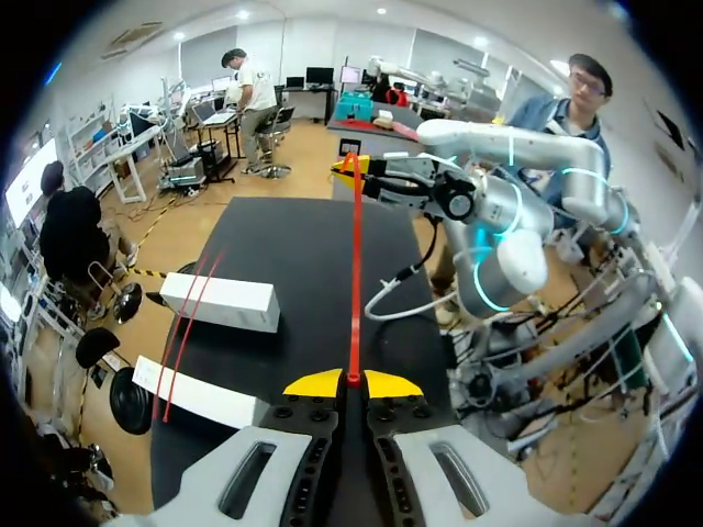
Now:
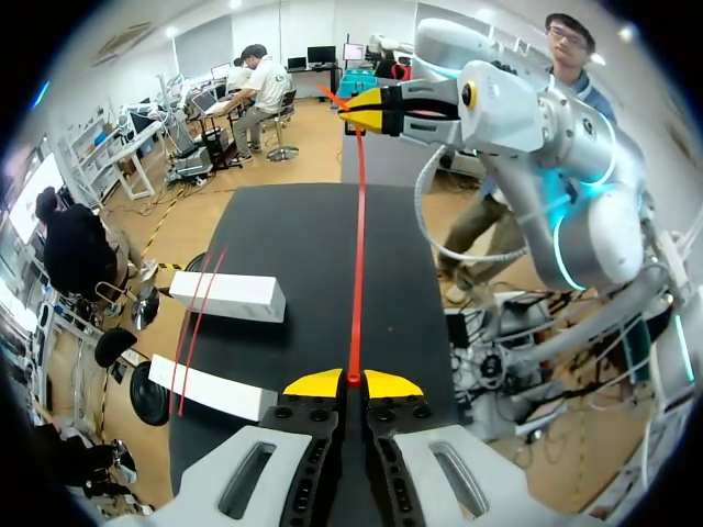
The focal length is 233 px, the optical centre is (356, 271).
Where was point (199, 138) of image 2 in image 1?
[194, 149]
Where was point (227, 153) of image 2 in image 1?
[221, 166]
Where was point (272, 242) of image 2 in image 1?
[268, 252]
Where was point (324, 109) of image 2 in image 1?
[319, 130]
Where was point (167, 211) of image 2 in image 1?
[157, 218]
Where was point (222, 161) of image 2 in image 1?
[215, 174]
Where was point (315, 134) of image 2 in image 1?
[308, 154]
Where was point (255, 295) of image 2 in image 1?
[250, 302]
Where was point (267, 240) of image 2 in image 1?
[262, 250]
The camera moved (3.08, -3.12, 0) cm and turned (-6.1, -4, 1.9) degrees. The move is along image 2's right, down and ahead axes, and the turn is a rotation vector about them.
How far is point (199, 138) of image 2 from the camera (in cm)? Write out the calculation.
Same point in image 1: (194, 149)
Lens distortion: too large to triangulate
Depth by eye ≈ 205.9 cm
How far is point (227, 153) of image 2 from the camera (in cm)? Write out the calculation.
Same point in image 1: (221, 166)
Lens distortion: too large to triangulate
Depth by eye ≈ 229.0 cm
